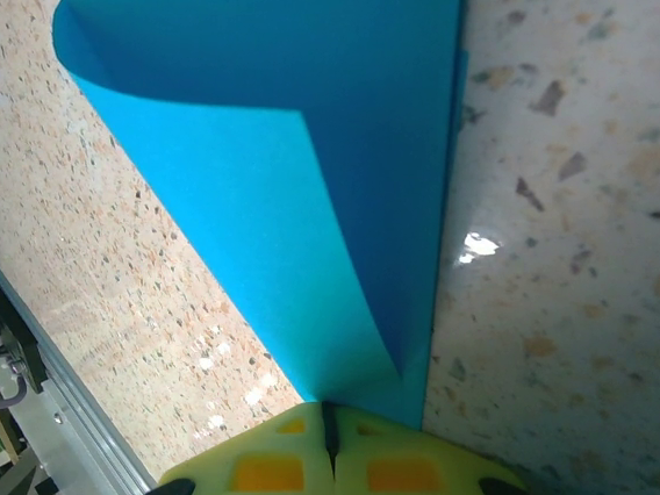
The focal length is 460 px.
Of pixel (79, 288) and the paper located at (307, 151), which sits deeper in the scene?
pixel (79, 288)
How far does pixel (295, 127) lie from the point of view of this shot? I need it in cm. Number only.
5.0
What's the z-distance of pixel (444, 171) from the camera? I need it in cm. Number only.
5.6
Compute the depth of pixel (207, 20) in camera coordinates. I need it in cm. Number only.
6.3
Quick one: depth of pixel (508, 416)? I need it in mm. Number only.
63
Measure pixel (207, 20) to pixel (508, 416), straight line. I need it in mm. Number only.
69
